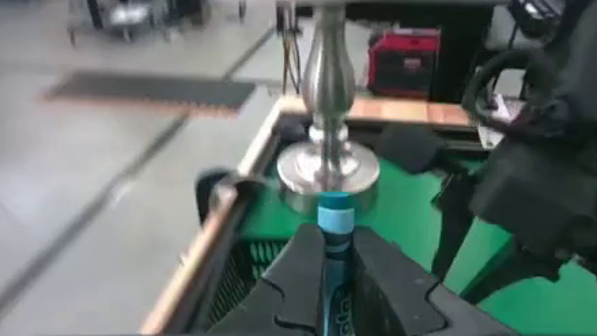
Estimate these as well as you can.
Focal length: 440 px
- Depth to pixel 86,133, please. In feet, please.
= 8.3
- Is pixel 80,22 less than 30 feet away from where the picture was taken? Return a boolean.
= true
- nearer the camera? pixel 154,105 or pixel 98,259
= pixel 98,259
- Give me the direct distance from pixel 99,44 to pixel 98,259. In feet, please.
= 9.2
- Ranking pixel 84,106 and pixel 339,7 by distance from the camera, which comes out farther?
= pixel 84,106
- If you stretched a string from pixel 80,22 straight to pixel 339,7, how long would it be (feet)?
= 15.3
